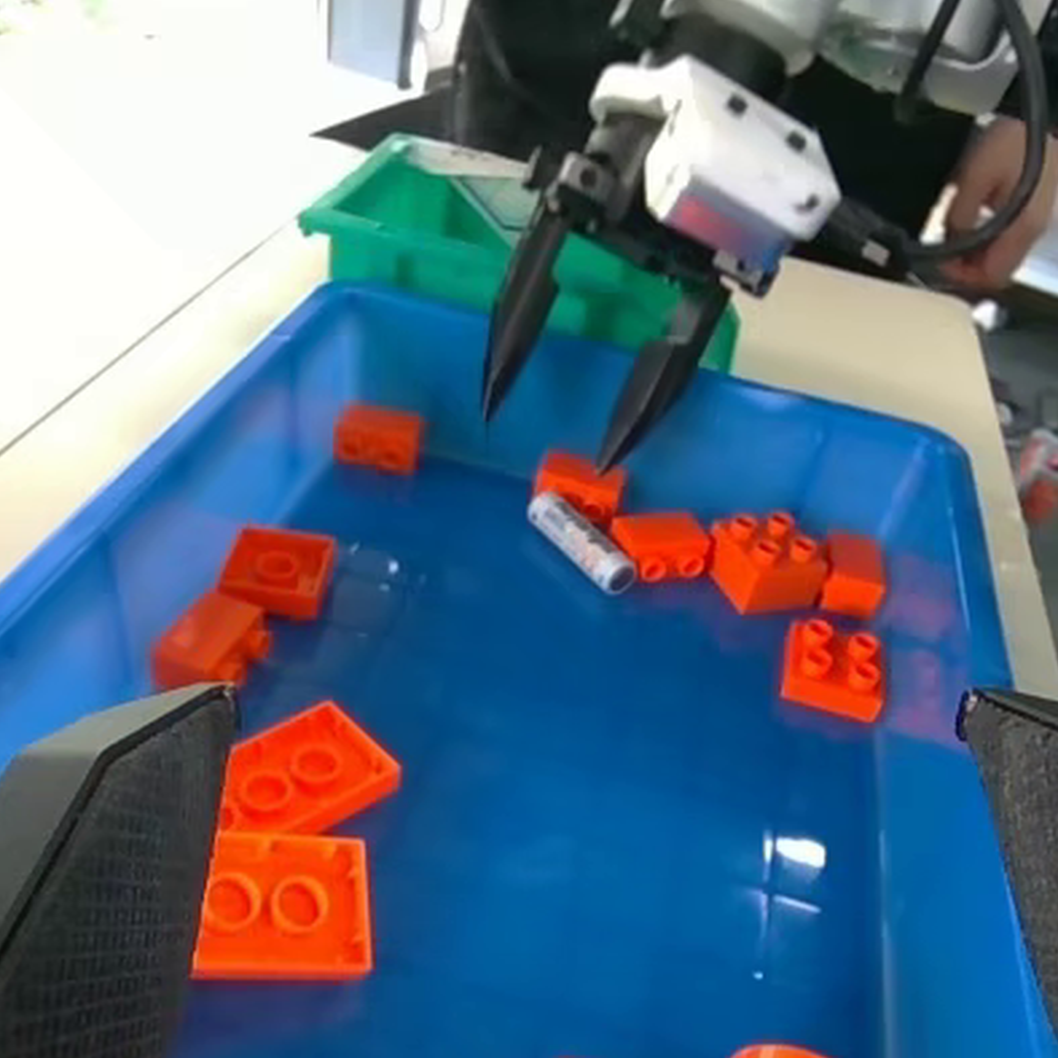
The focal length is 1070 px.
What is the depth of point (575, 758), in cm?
28.8
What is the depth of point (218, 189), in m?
0.567
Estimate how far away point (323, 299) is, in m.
0.352
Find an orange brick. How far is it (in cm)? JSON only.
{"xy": [285, 892], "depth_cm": 22.5}
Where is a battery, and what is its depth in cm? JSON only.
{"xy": [554, 516], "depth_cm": 35.3}
